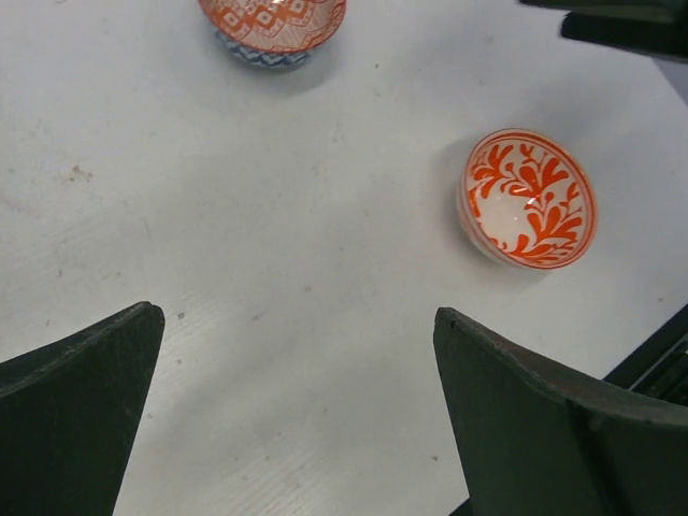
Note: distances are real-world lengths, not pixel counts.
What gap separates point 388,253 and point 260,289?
108 millimetres

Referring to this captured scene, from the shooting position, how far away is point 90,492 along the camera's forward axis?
100 millimetres

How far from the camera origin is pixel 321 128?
394 millimetres

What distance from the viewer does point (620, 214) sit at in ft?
1.520

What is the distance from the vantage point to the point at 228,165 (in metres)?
0.361

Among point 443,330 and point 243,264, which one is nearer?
point 443,330

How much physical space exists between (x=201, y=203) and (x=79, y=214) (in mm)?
86

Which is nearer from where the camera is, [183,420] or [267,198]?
[183,420]

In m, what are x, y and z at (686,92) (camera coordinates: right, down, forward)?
(0.398, -0.192, 0.569)

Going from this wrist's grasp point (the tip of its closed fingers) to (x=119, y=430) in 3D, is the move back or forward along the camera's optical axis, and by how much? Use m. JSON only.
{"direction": "back", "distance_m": 0.034}

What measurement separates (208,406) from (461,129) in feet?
1.061

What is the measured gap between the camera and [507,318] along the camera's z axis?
0.396 m

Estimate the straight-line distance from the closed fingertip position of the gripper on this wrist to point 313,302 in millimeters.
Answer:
203

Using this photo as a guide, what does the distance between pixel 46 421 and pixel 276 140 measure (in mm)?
323

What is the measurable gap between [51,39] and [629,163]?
53.9cm

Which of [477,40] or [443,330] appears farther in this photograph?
[477,40]

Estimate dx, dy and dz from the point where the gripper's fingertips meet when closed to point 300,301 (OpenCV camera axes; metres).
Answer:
(-0.017, 0.014, 0.200)

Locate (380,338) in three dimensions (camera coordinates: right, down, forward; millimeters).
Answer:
(27, 61, 359)

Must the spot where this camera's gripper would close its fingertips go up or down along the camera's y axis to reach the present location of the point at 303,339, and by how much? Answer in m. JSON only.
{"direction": "down", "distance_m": 0.041}

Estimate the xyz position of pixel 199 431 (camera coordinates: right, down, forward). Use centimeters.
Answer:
(-9.7, 11.7, 30.4)

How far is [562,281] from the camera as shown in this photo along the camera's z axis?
1.385 feet

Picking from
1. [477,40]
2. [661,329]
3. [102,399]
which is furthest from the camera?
[477,40]

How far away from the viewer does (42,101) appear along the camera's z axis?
33.2 centimetres

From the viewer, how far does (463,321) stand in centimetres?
12.4

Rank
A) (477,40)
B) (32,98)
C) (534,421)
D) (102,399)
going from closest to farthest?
1. (534,421)
2. (102,399)
3. (32,98)
4. (477,40)

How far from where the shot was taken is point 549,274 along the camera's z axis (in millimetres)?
420

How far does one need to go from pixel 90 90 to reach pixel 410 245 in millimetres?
279
